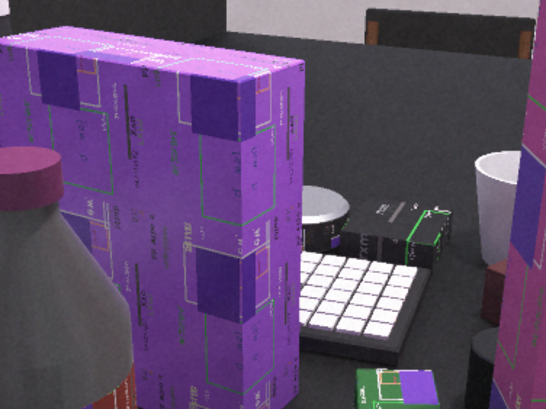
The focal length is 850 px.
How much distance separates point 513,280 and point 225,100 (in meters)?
0.166

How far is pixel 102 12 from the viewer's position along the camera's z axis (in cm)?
130.3

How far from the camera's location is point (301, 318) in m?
0.577

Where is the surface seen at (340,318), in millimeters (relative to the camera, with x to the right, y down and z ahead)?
(46, 78, 583)

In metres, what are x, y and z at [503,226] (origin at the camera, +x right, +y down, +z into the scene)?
(0.182, 0.018, 0.667)

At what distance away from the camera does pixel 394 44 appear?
2166 mm

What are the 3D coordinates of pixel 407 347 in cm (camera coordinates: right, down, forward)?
(9.1, 9.7, 57.4)

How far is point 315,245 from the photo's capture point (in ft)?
2.320

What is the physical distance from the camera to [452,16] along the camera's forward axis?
210.7 cm

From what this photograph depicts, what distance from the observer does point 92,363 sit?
0.983 feet

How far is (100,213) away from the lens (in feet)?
1.559

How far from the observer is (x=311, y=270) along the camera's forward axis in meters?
0.648

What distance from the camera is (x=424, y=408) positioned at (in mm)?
437
